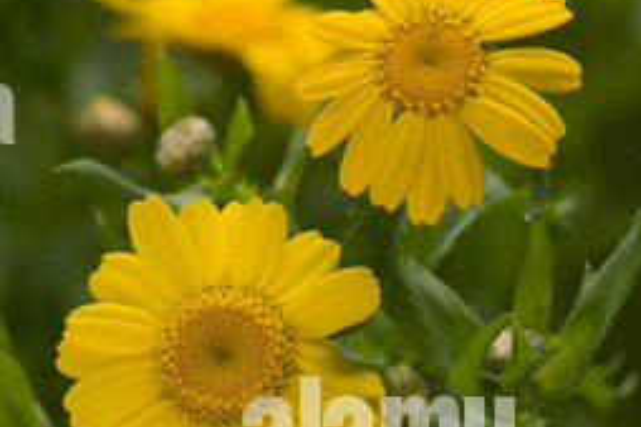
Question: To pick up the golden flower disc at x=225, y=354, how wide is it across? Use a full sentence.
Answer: The breadth of the golden flower disc at x=225, y=354 is about 1.8 centimeters.

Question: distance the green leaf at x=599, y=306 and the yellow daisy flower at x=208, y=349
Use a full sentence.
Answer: The segment joining the green leaf at x=599, y=306 and the yellow daisy flower at x=208, y=349 has a length of 5.9 centimeters.

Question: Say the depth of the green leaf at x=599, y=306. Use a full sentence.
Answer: From the viewpoint of this photo, the green leaf at x=599, y=306 is 35.0 centimeters away.

